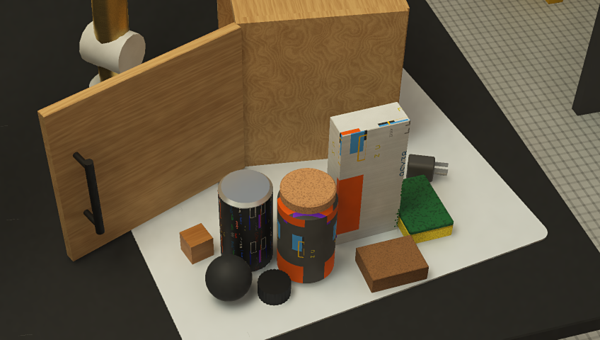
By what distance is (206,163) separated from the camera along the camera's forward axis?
1306 mm

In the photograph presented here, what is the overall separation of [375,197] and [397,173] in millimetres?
44

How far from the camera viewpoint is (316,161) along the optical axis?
4.542 ft

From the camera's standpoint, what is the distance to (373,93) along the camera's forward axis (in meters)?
1.320

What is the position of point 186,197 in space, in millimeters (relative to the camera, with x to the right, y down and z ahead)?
(-152, 36, 1315)

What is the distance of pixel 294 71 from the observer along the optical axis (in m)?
1.274

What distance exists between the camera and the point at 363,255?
1222mm

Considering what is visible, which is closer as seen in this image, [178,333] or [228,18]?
[178,333]

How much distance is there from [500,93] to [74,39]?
1661 millimetres

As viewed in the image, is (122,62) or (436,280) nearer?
(436,280)

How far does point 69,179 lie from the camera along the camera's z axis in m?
1.151

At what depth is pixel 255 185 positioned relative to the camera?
1.168 m

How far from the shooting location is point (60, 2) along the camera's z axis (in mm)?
1669

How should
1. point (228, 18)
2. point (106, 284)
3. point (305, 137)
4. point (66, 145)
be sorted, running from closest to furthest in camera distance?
point (66, 145)
point (106, 284)
point (305, 137)
point (228, 18)

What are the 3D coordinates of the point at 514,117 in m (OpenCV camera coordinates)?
(0.623, -0.151, 2.858)

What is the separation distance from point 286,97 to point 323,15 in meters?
0.131

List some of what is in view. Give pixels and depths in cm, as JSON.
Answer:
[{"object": "box", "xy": [391, 263], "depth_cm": 121.2}, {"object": "can", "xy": [247, 217], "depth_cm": 115.7}]

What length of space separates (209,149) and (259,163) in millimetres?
103
